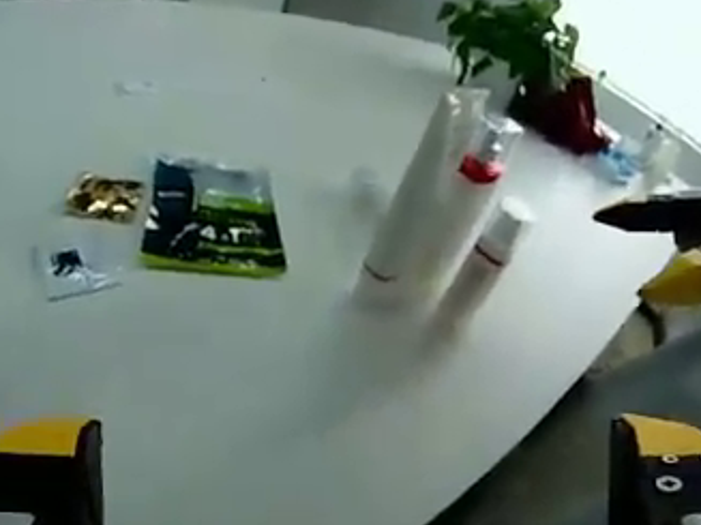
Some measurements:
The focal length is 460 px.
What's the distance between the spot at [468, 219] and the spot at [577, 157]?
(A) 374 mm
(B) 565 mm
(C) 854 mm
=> (C)
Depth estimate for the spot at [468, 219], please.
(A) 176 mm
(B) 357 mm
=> (B)
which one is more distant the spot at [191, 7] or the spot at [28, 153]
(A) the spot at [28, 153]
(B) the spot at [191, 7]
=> (B)
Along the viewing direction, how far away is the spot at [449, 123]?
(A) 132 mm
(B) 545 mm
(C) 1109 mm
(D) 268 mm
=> (D)
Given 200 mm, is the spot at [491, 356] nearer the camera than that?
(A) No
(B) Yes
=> (A)
